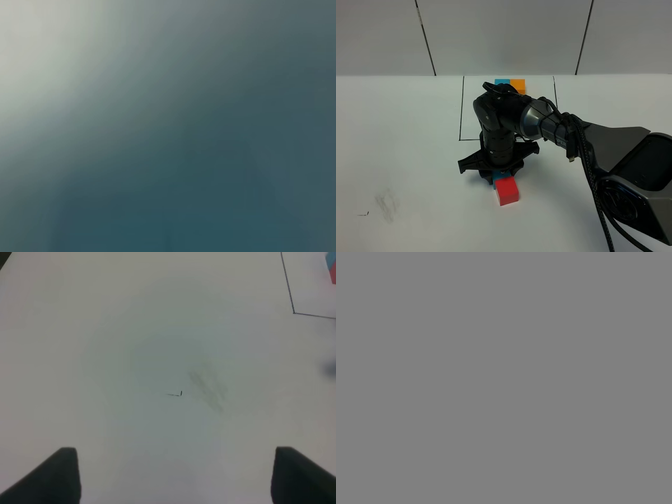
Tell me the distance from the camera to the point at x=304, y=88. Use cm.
11.4 cm
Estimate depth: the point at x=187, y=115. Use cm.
11.5 cm
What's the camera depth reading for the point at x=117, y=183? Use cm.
11.8 cm
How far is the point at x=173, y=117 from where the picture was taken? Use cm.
11.5 cm
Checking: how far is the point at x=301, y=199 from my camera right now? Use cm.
11.8 cm
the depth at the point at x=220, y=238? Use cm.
12.1 cm
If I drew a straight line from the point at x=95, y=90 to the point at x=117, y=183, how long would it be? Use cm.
1.5 cm
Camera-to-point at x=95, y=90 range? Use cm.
11.4 cm
